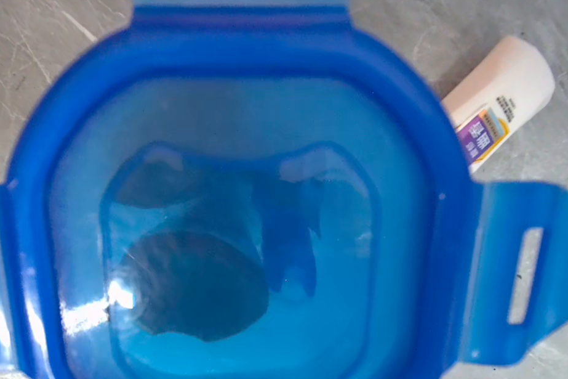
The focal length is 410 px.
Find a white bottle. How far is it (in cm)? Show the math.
Pixel: (508, 87)
Endpoints: (470, 73), (519, 126)
Span in pixels = √((519 - 470)² + (126 - 73)²) = 72 px
Actual span ≈ 3.4 cm
Depth = focal length · actual span / span in pixels = 410 · 3.4 / 72 = 19.4 cm
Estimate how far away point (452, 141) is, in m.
0.068
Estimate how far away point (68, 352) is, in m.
0.077
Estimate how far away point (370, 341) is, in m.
0.079
